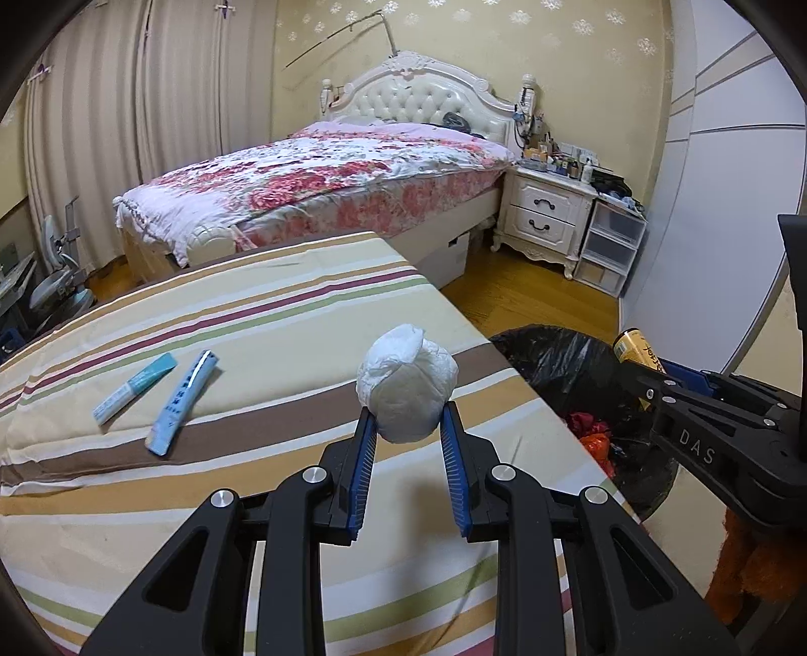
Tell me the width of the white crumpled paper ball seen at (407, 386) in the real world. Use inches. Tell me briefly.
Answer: About 1.5 inches, judging by the image.
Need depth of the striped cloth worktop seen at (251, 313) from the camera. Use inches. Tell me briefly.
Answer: Roughly 10.3 inches from the viewpoint.
